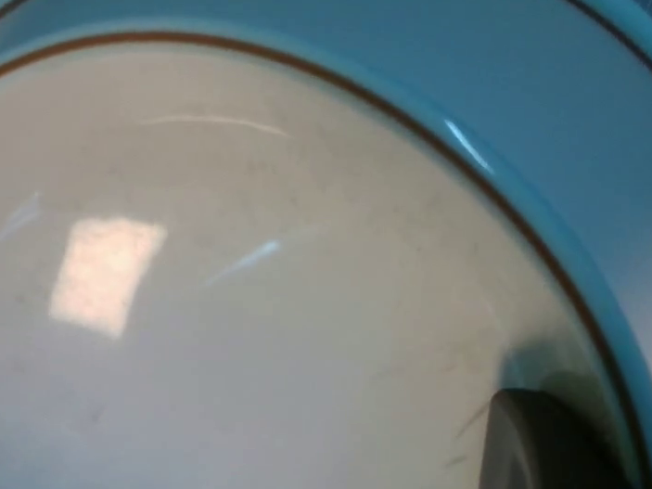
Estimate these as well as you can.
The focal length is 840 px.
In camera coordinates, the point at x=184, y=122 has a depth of 10.8 centimetres.
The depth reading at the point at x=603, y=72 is 14.9 centimetres.
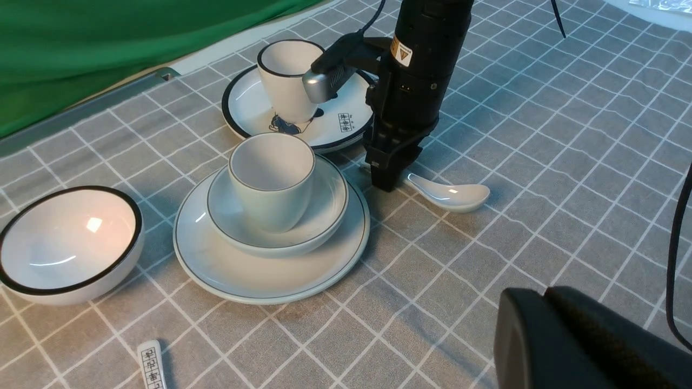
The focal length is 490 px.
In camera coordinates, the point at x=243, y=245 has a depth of 39.7 centimetres.
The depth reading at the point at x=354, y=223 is 46.2 centimetres.
